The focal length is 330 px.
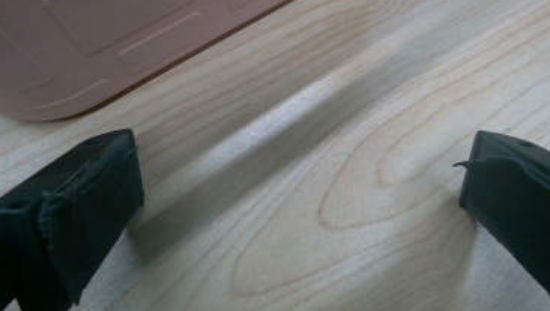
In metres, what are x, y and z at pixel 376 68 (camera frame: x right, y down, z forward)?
(0.035, -0.030, 0.112)

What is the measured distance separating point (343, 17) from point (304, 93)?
0.122 feet

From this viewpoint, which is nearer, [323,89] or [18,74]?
[18,74]

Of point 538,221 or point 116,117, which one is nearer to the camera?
point 538,221

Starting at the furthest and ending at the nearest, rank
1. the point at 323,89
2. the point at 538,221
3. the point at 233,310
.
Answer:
the point at 323,89, the point at 233,310, the point at 538,221

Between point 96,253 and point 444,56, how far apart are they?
121 millimetres

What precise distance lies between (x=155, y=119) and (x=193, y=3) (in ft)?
0.123

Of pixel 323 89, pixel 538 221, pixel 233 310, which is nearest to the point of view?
pixel 538 221

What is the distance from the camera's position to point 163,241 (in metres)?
0.091

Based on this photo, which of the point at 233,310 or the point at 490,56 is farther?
the point at 490,56

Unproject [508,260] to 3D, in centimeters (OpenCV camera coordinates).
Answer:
(6.5, 2.9, 9.0)

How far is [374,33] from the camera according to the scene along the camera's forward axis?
0.386 feet

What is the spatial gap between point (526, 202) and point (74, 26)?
10.7 cm

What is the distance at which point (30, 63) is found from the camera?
0.255 ft

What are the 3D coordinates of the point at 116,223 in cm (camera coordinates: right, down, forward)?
(-3.6, 1.5, 7.4)

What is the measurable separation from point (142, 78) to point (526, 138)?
0.126m

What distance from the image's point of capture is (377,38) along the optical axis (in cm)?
11.7

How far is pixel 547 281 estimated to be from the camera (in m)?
0.065

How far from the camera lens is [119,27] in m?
0.083

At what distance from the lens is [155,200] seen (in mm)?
95

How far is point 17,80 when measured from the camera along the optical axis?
0.080 meters

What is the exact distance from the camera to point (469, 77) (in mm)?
111

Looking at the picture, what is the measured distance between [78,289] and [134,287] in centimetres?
2.7
